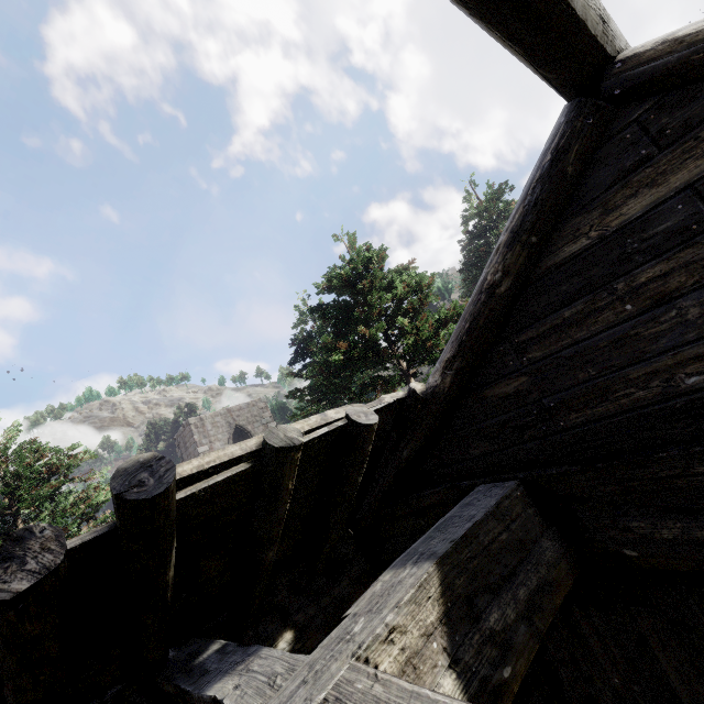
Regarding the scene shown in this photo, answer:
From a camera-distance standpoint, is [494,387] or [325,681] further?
[494,387]

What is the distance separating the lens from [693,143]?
223 centimetres

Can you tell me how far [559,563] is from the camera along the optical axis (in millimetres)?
2643

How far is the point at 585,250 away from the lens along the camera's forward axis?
106 inches

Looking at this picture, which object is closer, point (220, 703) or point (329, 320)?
point (220, 703)

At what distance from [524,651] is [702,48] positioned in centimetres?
376

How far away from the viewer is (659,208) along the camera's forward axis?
2367mm

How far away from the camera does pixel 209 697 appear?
1.89 meters

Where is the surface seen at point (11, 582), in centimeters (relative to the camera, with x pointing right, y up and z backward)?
(-133, -90, -137)

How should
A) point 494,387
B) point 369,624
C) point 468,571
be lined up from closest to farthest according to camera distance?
point 369,624 → point 468,571 → point 494,387

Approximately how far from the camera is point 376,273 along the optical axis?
962cm

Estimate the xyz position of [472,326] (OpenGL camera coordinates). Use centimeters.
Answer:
(110, 24, -320)

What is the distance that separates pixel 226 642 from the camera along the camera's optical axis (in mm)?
2600

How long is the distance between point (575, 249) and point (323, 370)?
8.14 metres

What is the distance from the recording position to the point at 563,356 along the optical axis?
2.86 meters

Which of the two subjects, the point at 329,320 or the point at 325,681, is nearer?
the point at 325,681

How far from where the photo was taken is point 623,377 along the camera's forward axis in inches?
102

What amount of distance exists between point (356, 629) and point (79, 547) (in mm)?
1438

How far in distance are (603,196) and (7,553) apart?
13.1 feet

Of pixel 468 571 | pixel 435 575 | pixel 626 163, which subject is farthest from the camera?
pixel 626 163

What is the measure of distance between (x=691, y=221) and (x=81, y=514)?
1342 cm

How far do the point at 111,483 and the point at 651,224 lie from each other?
3.56 meters

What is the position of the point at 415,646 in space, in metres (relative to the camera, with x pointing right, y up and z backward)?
(0.32, -1.48, -1.78)
